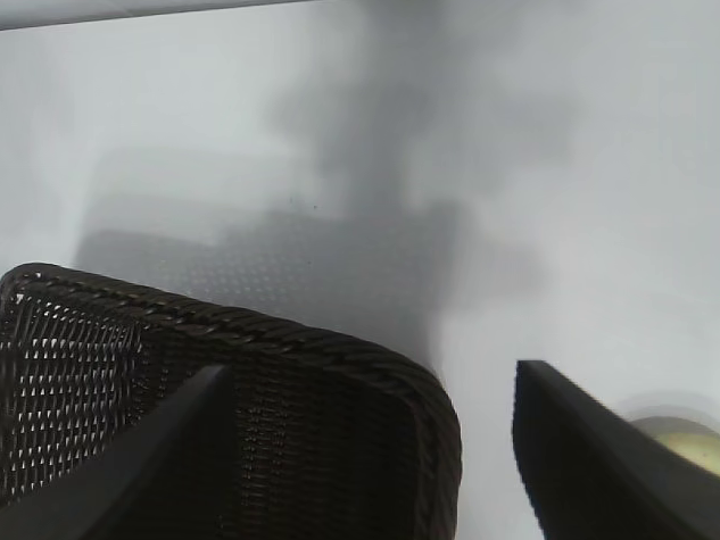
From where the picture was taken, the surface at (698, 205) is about 0.283 m away.
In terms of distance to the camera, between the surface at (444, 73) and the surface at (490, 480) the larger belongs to the surface at (444, 73).
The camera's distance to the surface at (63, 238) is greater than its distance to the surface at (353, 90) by 0.084 m.
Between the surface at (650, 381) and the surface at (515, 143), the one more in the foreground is the surface at (650, 381).
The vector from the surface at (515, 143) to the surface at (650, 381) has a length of 0.141 m.
